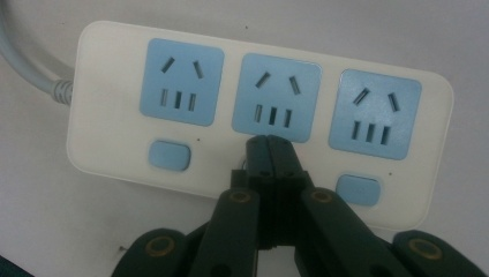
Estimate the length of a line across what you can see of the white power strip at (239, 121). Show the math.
Real size ≈ 16.1 cm
Edges: (73, 94), (439, 155)
Size in the image = √((439 - 73)² + (155 - 94)²) = 371 px
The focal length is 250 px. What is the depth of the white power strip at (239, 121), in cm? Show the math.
Depth = focal length × real size / size in the image = 250 × 16.1 / 371 = 10.8 cm
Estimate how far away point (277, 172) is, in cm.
7.5
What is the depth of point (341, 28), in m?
0.131
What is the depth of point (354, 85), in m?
0.104
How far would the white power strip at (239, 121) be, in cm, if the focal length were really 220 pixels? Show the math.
Depth = focal length × real size / size in the image = 220 × 16.1 / 371 = 9.5 cm
